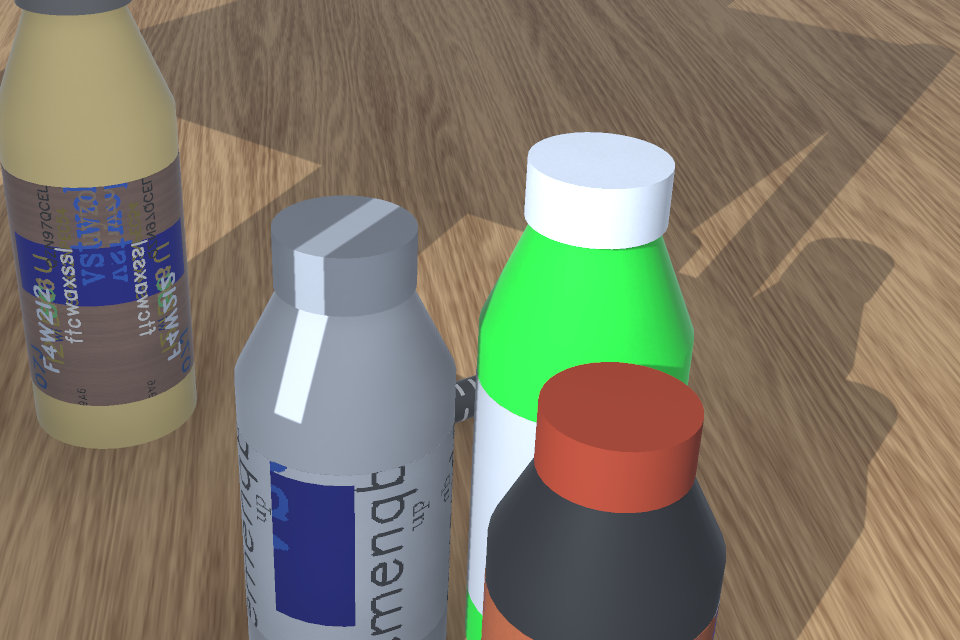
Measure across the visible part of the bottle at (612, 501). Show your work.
Physical size ≈ 3.8 cm
Edges: (501, 501), (706, 501)
Size in the image = 706 − 501 = 205 px
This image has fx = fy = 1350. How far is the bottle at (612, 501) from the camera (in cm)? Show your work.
Distance = focal length × physical size ÷ size in the image = 1350 × 3.8 ÷ 205 = 25.0 cm
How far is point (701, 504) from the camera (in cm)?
25.0
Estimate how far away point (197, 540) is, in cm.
36.2
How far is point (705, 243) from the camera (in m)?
0.535
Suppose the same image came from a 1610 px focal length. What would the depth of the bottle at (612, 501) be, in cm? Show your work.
Distance = focal length × physical size ÷ size in the image = 1610 × 3.8 ÷ 205 = 29.8 cm
